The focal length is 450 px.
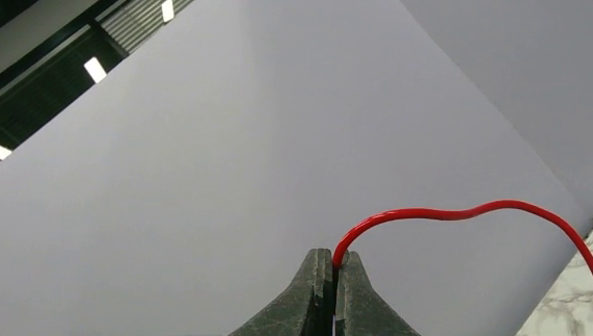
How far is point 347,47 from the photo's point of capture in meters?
0.936

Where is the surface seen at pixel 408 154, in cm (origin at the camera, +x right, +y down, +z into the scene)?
(23.5, -2.8, 92.8)

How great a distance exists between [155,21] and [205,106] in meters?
2.296

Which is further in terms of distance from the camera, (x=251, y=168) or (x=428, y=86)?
(x=428, y=86)

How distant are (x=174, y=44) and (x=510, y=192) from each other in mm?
756

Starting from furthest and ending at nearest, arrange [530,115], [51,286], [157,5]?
1. [157,5]
2. [530,115]
3. [51,286]

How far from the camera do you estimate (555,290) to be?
87.6 centimetres

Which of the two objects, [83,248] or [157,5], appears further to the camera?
[157,5]

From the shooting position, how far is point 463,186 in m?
0.940

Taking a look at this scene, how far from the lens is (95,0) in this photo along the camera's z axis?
2.948 m

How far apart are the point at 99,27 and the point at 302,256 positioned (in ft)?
8.350

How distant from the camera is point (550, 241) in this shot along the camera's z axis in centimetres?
95.9

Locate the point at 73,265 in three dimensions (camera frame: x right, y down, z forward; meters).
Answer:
(-0.378, 0.168, 0.809)

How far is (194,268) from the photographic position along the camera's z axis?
836 mm

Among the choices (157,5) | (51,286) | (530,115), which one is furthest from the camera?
(157,5)

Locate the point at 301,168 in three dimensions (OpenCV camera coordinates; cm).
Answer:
(1.2, 0.1, 89.0)

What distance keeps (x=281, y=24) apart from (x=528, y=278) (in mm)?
757

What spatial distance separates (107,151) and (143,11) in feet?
7.704

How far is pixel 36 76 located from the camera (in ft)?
9.470

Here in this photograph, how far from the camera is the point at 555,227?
0.965 meters

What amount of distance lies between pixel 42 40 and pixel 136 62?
2409mm

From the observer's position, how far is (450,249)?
0.919 meters

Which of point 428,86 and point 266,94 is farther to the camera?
point 428,86
